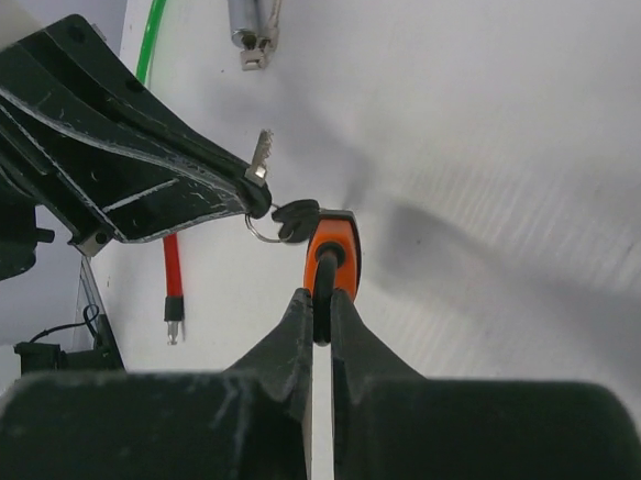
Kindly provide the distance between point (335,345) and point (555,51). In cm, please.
Looks like 14 centimetres.

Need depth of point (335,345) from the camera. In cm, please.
Close to 9 centimetres.

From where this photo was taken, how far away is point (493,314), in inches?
Approximately 7 inches.

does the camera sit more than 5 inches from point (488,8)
Yes.

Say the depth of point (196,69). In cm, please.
43 centimetres.

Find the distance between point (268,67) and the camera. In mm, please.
319 millimetres from the camera.

